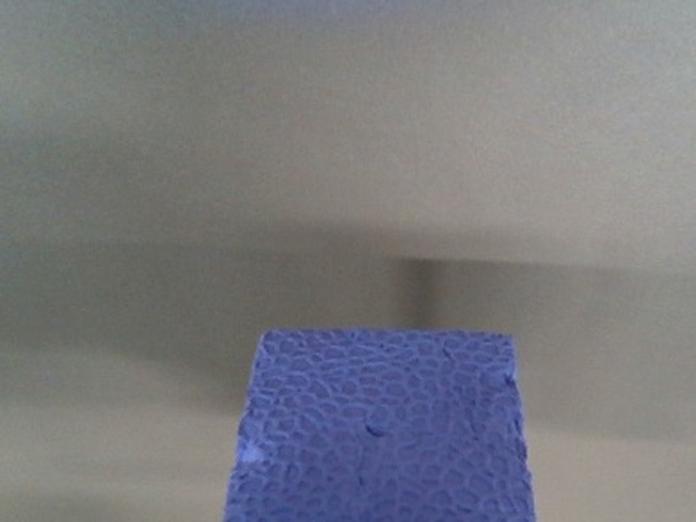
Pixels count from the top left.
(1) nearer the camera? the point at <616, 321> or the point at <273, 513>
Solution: The point at <273, 513>.
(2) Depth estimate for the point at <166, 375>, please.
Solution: It's 0.242 metres away.
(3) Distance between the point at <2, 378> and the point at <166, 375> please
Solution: About 0.061 metres, straight-line.
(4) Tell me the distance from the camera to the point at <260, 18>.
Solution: 0.168 metres or so.
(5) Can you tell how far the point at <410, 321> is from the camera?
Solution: Around 0.213 metres.
